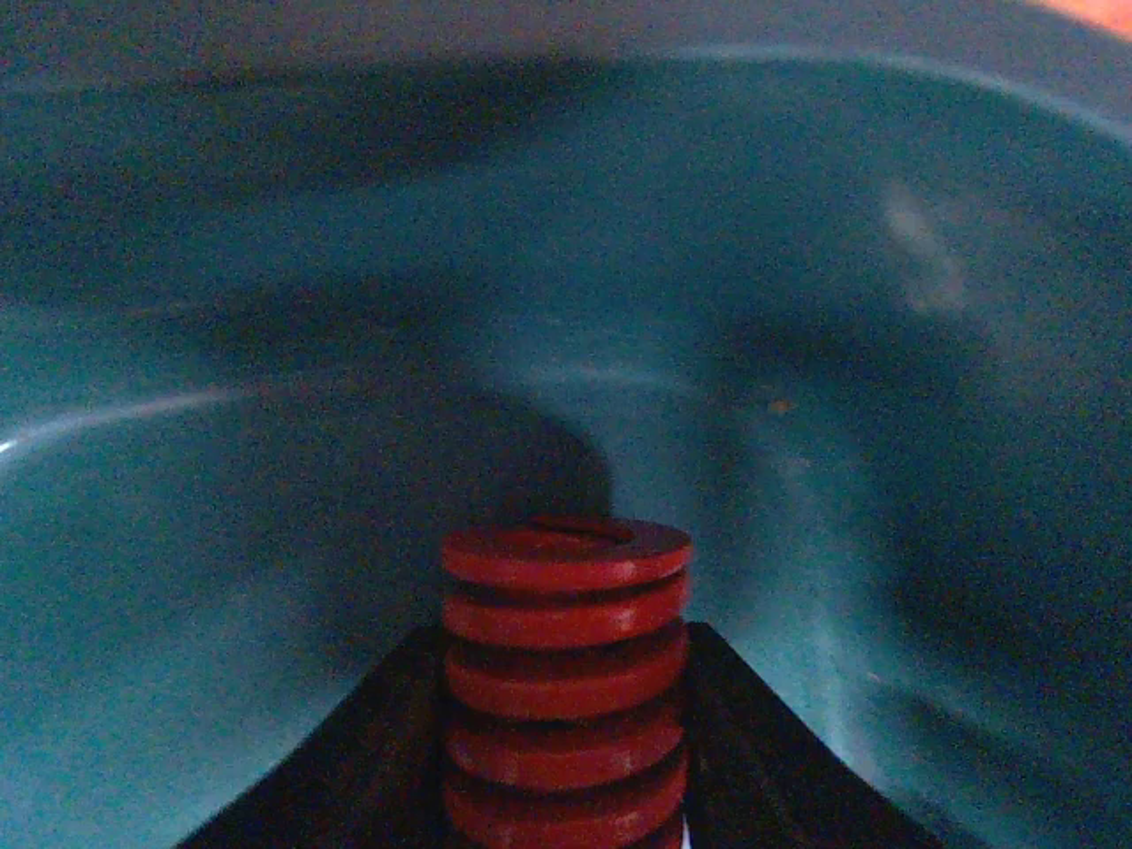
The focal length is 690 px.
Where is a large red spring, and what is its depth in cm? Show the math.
Pixel: (568, 655)
Edges: (448, 684), (680, 684)
Apparent size = 680 - 448 = 232 px
Real size: about 2.8 cm
Depth = focal length * real size / apparent size = 690 * 2.8 / 232 = 8.3 cm
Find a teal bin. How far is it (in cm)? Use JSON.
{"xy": [784, 308], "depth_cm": 9.2}
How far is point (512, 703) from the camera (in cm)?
7.5
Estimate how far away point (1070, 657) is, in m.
0.10
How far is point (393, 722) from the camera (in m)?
0.07
